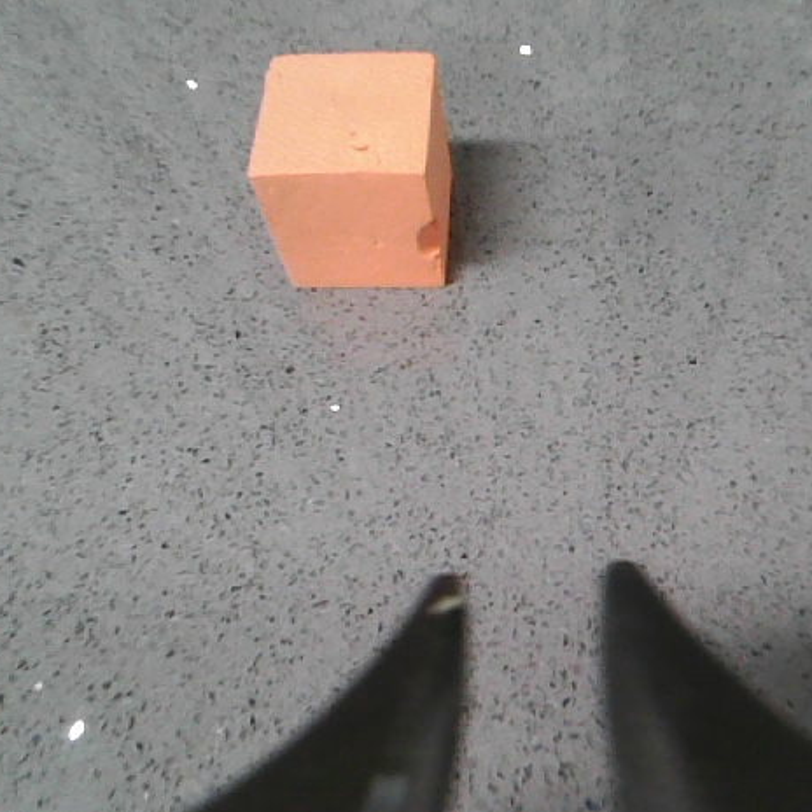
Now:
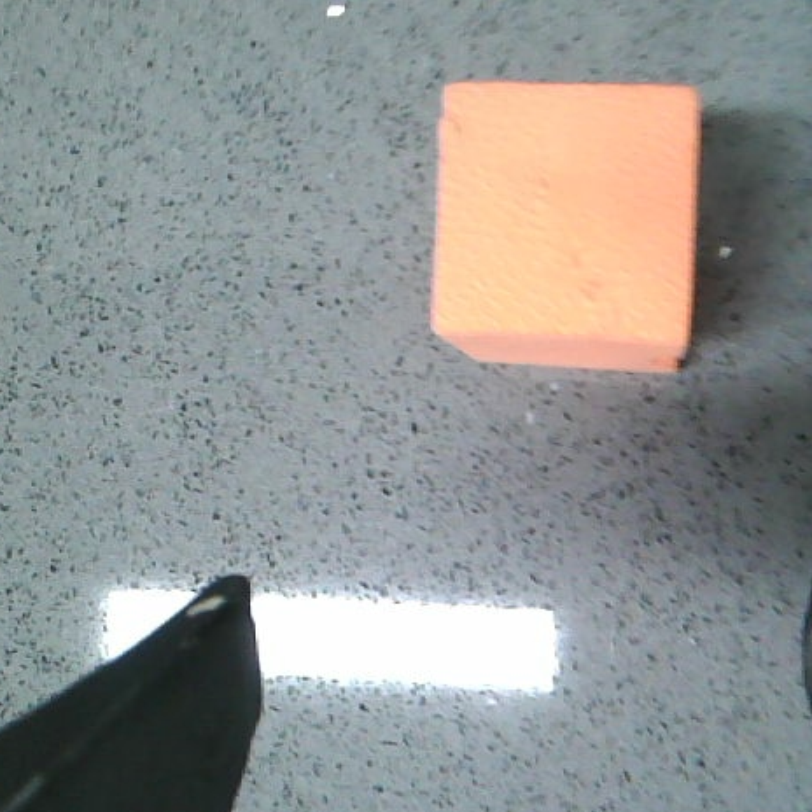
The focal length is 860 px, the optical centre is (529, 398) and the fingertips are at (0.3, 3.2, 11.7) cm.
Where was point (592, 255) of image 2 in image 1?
[363, 131]
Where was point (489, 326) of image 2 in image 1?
[288, 170]
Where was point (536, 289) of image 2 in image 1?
[323, 150]
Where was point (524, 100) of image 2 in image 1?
[323, 61]
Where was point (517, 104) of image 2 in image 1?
[319, 63]
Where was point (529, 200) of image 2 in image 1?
[322, 107]
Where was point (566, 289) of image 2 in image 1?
[344, 149]
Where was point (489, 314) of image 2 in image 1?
[289, 163]
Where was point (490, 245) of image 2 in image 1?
[293, 130]
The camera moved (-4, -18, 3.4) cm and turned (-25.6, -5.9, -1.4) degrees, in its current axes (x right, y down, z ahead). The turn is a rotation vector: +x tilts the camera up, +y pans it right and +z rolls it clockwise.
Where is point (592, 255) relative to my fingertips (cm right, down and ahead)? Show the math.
Same point in image 1: (363, 131)
Lens distortion: small
Without the rotation = (363, 131) rotated by (25.6, 5.9, 1.4) degrees = (433, -394)
Parallax in y = -394 - 255 = -649 px
Pixels from centre = -394 - 398 = -792 px
Depth = (focal length × move down - pixels from centre × move ahead) / parallax = (860 × (-18) - (-792) × 3.4) / (-649) = (-15480 - (-2692.8)) / (-649) = -12787.2 / (-649) = 19.7 cm
Right of the camera = (x - centre x) × depth / focal length = (592 - 529) × 19.7 / 860 = 1.4 cm
Down from the camera = (y - centre y) × depth / focal length = (255 - 398) × 19.7 / 860 = -3.3 cm
From the fingertips = (right, down, depth) - fingertips = (1.4, -3.3, 19.7) - (0.3, 3.2, 11.7) = (1.1, -6.5, 8.0) cm
Between the fingers? no
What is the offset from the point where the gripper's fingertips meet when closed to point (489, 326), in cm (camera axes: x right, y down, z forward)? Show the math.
Same point in image 1: (288, 170)
Lens distortion: small
Without the rotation = (288, 170) rotated by (25.6, 5.9, 1.4) degrees = (344, -328)
Parallax in y = -328 - 326 = -654 px
Pixels from centre = -328 - 398 = -726 px
Depth = (focal length × move down - pixels from centre × move ahead) / parallax = (860 × (-18) - (-726) × 3.4) / (-654) = (-15480 - (-2468.4)) / (-654) = -13011.6 / (-654) = 19.9 cm
Right of the camera = (x - centre x) × depth / focal length = (489 - 529) × 19.9 / 860 = -0.9 cm
Down from the camera = (y - centre y) × depth / focal length = (326 - 398) × 19.9 / 860 = -1.7 cm
From the fingertips = (right, down, depth) - fingertips = (-0.9, -1.7, 19.9) - (0.3, 3.2, 11.7) = (-1.2, -4.9, 8.2) cm
Between the fingers? no
